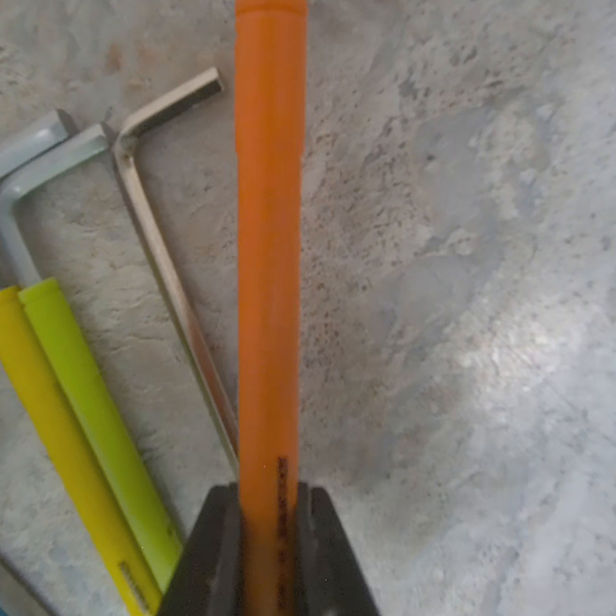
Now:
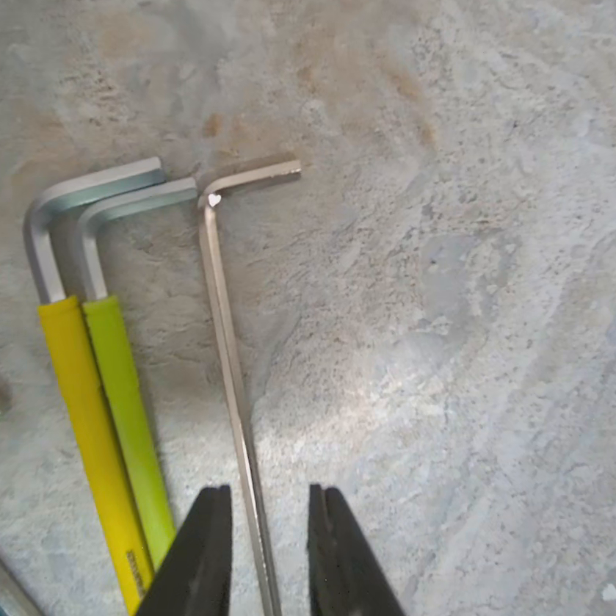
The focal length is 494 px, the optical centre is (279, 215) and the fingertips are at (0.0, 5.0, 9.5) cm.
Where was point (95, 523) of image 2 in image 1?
[86, 532]
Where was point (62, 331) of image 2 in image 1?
[2, 326]
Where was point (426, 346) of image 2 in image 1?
[445, 273]
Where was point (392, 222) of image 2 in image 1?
[360, 117]
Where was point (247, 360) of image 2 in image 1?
[214, 329]
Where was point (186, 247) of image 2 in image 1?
[119, 209]
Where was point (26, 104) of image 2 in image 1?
out of view
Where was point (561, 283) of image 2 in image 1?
out of view
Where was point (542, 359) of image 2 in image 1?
out of view
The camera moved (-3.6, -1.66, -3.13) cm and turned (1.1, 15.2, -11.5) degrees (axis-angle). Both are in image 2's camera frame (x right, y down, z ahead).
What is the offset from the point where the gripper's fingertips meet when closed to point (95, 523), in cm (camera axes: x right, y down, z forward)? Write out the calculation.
In image 1: (86, 532)
Lens distortion: small
Without the rotation = (86, 532) rotated by (-1.1, -15.2, 11.5) degrees = (-169, 536)
Disparity in x = -169 - 95 = -264 px
Pixels from centre = -169 - 279 = -448 px
Depth = (focal length * move right - pixels from centre * move ahead) / disparity = (494 * (-3.6) - (-448) * (-3.13)) / (-264) = (-1778.4 - 1402.24) / (-264) = -3180.64 / (-264) = 12.0 cm
Right of the camera ≈ -4.4 cm
Down from the camera ≈ 7.0 cm
Offset = (right, down, depth) - fingertips = (-4.4, 7.0, 12.0) - (0.0, 5.0, 9.5) = (-4.4, 2.0, 2.5) cm
Between the fingers? no
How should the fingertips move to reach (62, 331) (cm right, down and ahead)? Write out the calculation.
In image 1: (2, 326)
Lens distortion: small
Without the rotation = (2, 326) rotated by (-1.1, -15.2, 11.5) degrees = (-231, 276)
Disparity in x = -231 - 62 = -293 px
Pixels from centre = -231 - 279 = -510 px
Depth = (focal length * move right - pixels from centre * move ahead) / disparity = (494 * (-3.6) - (-510) * (-3.13)) / (-293) = (-1778.4 - 1596.3) / (-293) = -3374.7 / (-293) = 11.5 cm
Right of the camera ≈ -5.0 cm
Down from the camera ≈ 2.5 cm
Offset = (right, down, depth) - fingertips = (-5.0, 2.5, 11.5) - (0.0, 5.0, 9.5) = (-5.0, -2.5, 2.0) cm
Between the fingers? no
